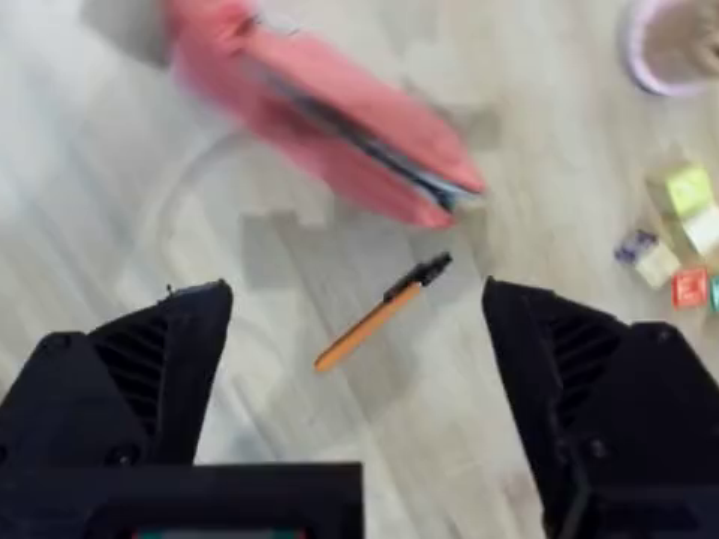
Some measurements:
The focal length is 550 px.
(1) Depth to the orange pen near 378,313, please.
Solution: Approximately 44.8 centimeters.
(2) What's the depth of the surface at 39,162 in this frame?
Solution: Approximately 39.5 centimeters.
(3) What's the camera's distance to the surface at 565,68?
Solution: Approximately 41.3 centimeters.
(4) From where the camera sits, does the surface at 90,87 lie nearer than the surface at 475,422? Yes or no?
Solution: Yes.
(5) please estimate depth for the surface at 529,177
Solution: Approximately 43.4 centimeters.
(6) Tell me how far into the scene the surface at 201,187 sits, measured from the camera.
Solution: Approximately 41.2 centimeters.
